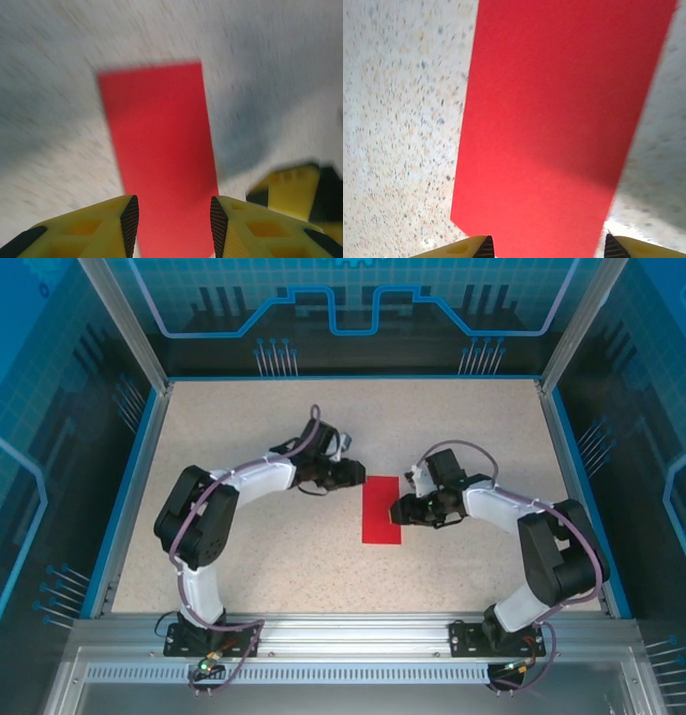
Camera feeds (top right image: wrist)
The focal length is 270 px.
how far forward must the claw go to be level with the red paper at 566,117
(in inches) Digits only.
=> 1.9
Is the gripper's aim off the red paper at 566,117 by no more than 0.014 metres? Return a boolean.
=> false
